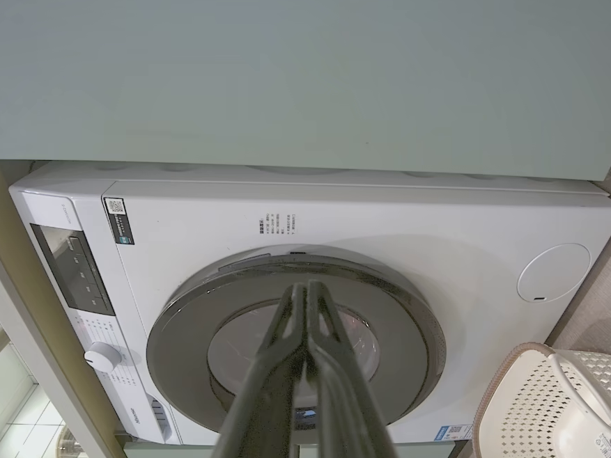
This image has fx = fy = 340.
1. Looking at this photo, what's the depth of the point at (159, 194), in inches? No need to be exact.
I'd estimate 17 in.
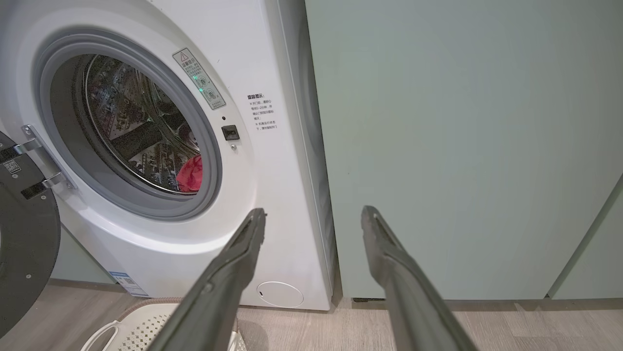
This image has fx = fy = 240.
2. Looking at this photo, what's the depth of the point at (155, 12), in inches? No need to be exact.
I'd estimate 11 in.
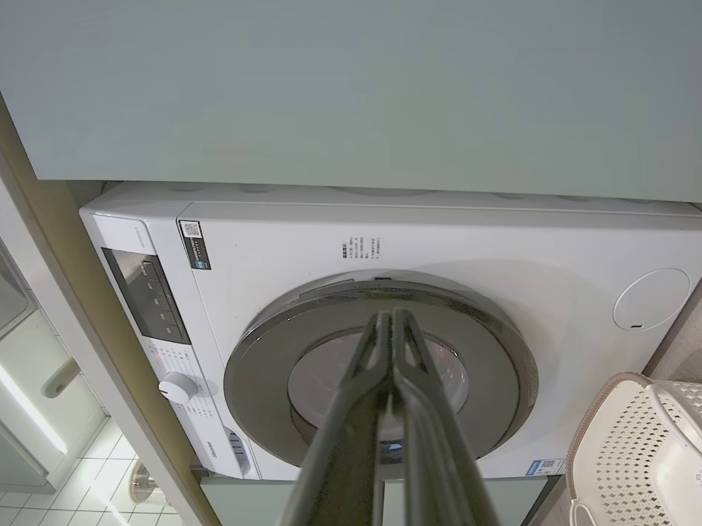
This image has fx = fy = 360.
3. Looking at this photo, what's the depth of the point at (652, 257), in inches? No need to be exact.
I'd estimate 17 in.
